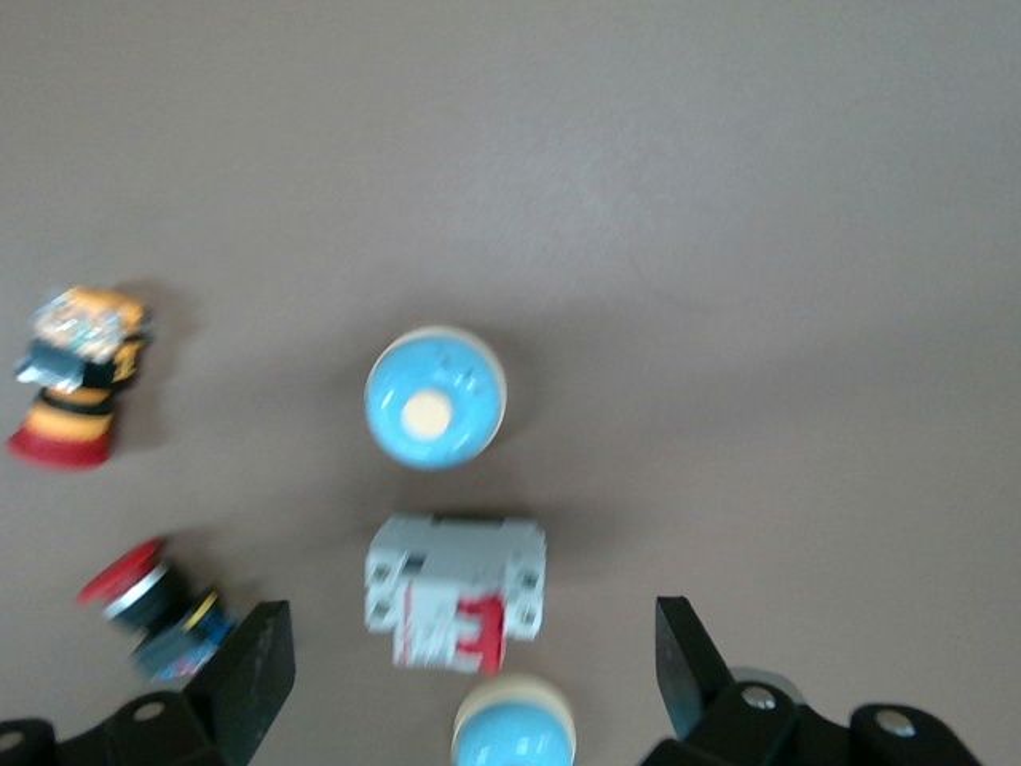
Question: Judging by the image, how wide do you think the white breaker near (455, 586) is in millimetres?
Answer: 76

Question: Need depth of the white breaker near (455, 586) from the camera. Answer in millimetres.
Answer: 243

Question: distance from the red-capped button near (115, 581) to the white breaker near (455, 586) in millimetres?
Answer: 164

